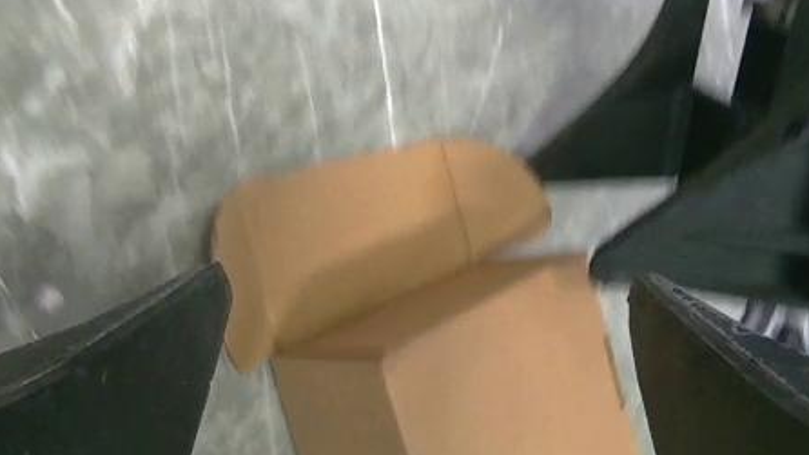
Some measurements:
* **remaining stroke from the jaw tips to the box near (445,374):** 1.8 cm
